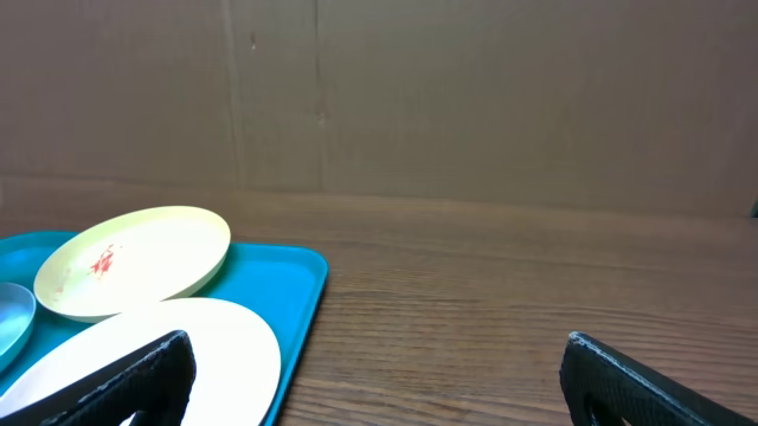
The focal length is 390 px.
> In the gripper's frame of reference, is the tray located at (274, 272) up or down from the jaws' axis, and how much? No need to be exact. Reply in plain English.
In the tool frame, the vertical correction needed to align with the tray located at (274, 272) is 17 cm down.
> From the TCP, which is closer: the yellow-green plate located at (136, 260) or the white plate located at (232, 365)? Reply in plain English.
In the comparison of the yellow-green plate located at (136, 260) and the white plate located at (232, 365), the gripper's nearest is the white plate.
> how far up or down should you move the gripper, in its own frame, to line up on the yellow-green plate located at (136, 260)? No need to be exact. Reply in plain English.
The gripper's vertical error to the yellow-green plate located at (136, 260), expressed in its own frame, is 16 cm down.
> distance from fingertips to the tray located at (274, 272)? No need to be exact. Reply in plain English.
The Euclidean distance from the gripper fingertips to the tray is 36 cm.
